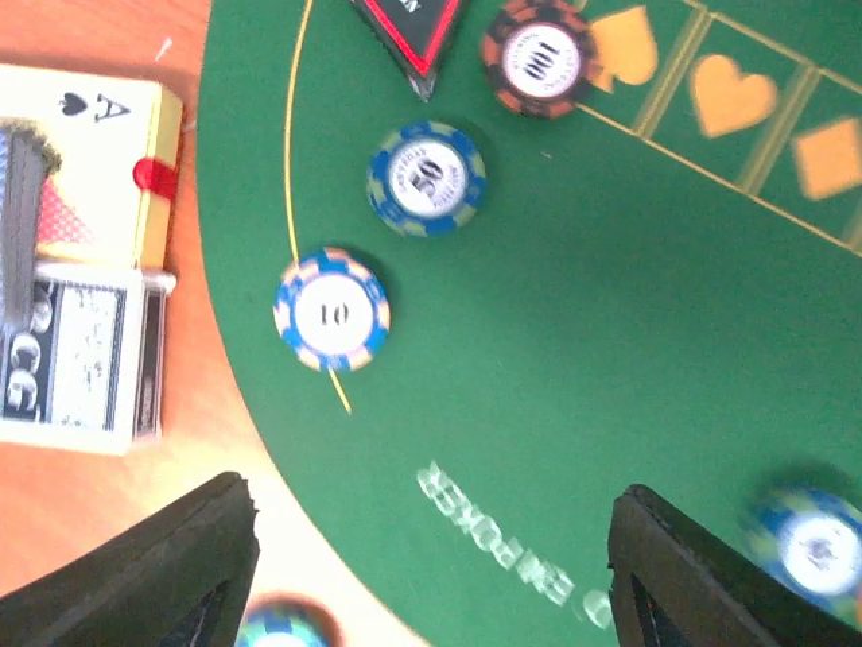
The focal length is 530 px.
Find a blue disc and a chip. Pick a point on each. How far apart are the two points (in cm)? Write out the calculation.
Blue disc: at (803, 533), depth ≈ 18.3 cm
Chip: at (330, 310), depth ≈ 19.1 cm
Gap across the image ≈ 18.4 cm
Depth gap = 19.1 − 18.3 = 0.8 cm
Distance = √(gap across the image² + depth gap²) = √(18.4² + 0.8²) = 18.4 cm
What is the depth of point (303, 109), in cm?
20.0
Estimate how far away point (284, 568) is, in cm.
20.6
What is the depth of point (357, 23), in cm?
19.9
